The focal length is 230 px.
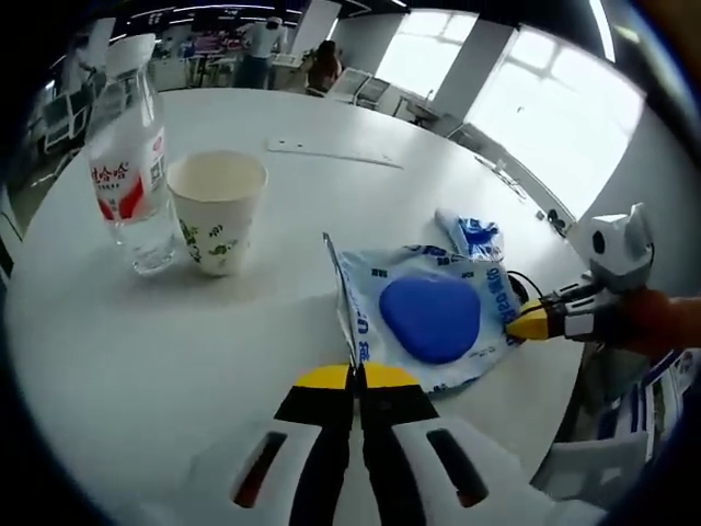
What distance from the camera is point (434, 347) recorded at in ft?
0.491

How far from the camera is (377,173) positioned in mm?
389

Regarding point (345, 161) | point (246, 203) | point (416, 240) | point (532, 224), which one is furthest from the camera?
point (532, 224)

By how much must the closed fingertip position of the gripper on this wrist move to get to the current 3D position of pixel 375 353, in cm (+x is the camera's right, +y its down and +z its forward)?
(1.3, 0.4, 0.5)

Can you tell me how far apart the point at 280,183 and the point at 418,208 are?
0.214 m

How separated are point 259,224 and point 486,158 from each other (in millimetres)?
2678

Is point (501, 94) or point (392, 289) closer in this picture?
point (392, 289)

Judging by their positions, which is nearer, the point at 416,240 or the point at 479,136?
the point at 416,240

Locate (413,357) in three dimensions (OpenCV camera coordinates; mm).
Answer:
(39, 66, 146)

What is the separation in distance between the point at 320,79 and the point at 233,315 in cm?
247.3

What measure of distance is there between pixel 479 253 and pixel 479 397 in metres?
0.217

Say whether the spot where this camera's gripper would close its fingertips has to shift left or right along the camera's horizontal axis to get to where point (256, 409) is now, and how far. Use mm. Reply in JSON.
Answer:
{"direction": "left", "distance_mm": 60}

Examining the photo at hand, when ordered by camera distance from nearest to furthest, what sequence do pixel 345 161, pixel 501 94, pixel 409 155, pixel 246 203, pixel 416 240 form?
pixel 246 203 < pixel 416 240 < pixel 345 161 < pixel 409 155 < pixel 501 94

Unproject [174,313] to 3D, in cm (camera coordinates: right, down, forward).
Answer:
(-13.2, 3.8, 12.7)

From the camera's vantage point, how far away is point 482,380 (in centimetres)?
18.4

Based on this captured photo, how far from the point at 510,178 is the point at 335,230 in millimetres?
1926

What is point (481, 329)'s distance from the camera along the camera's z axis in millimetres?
192

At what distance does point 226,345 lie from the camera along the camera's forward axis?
0.132 m

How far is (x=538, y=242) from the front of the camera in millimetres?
592

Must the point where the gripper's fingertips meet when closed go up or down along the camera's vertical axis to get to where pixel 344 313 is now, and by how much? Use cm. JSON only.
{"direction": "up", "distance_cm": 2.1}

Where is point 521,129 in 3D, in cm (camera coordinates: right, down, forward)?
(177.4, -141.6, 171.2)

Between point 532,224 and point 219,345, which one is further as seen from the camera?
point 532,224

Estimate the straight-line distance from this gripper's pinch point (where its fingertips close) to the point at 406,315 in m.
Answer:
0.050

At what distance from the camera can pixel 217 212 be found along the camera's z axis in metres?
0.114

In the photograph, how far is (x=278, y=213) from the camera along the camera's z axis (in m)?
0.234

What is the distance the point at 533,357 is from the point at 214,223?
38.6 cm

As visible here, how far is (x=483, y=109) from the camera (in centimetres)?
201.3
